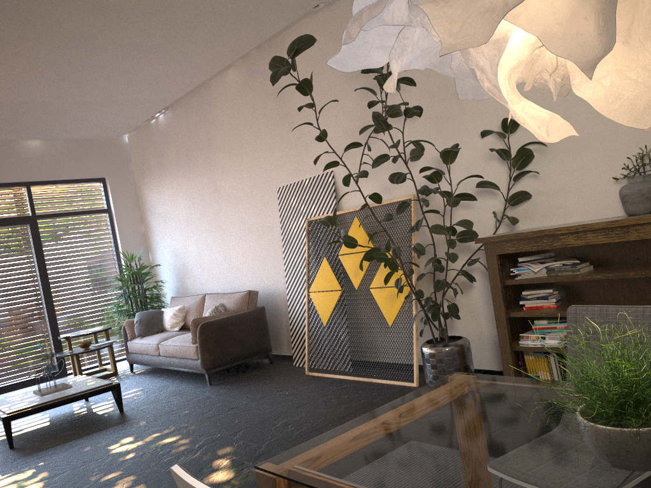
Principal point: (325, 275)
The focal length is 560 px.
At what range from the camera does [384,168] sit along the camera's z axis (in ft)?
16.9

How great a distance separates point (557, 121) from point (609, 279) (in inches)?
114

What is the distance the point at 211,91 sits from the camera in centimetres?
706

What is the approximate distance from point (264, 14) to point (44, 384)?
19.6ft

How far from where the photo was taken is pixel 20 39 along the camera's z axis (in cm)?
471

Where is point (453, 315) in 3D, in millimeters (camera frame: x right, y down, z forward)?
(963, 305, 4233)

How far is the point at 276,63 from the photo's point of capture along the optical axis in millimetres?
4452

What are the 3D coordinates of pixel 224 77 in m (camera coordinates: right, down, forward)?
(-1.23, -2.39, 6.80)

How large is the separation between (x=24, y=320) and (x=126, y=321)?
170 centimetres

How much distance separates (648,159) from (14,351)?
8061 millimetres

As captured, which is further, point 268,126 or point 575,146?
point 268,126

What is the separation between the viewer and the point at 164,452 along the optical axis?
13.6ft

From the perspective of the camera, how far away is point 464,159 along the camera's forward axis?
450 cm

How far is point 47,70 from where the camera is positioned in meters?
5.47

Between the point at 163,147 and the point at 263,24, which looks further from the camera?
the point at 163,147

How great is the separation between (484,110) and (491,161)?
1.28ft

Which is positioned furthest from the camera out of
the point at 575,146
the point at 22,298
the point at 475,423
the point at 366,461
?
the point at 22,298

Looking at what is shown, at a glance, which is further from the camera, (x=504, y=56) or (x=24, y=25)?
(x=24, y=25)

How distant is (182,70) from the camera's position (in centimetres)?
611

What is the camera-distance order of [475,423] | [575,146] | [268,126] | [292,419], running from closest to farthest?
[475,423], [575,146], [292,419], [268,126]

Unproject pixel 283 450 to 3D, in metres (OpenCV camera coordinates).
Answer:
(-0.28, 1.17, 3.77)

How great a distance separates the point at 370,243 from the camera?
17.2 ft

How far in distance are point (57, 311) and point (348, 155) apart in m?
5.44
